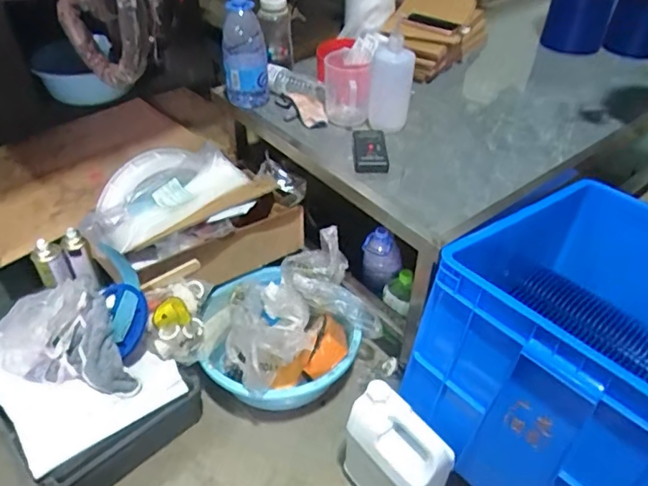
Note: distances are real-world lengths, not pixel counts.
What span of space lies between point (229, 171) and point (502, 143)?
2.143ft

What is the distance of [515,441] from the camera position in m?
0.84

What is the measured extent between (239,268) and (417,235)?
1.569ft

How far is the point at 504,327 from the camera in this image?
772mm

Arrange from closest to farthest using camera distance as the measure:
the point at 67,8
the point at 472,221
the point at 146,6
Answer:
the point at 472,221 → the point at 146,6 → the point at 67,8

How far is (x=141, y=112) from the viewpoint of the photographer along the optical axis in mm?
1566

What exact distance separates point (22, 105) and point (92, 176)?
1.453 ft

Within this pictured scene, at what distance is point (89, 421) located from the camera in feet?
3.16

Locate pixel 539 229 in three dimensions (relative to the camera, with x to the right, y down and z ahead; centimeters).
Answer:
(47.2, -3.1, 114.1)

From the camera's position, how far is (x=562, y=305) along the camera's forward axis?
3.835ft

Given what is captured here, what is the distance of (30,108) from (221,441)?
1.17m

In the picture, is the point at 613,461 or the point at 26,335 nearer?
the point at 613,461

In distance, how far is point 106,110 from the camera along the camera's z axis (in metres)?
1.54

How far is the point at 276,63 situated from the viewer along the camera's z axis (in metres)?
1.24

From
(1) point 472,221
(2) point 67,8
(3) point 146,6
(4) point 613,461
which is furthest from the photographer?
(2) point 67,8

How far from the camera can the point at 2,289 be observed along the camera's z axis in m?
1.34

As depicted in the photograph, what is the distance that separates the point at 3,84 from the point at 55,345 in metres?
0.95

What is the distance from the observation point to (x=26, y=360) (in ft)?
3.24

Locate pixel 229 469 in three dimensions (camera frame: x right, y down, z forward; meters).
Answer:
(-0.189, 0.451, 1.037)

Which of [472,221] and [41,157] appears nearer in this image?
[472,221]

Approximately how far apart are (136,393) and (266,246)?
1.402 feet

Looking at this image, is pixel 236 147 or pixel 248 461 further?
pixel 236 147

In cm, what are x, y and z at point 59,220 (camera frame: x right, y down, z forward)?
(-63.8, -5.5, 125.8)
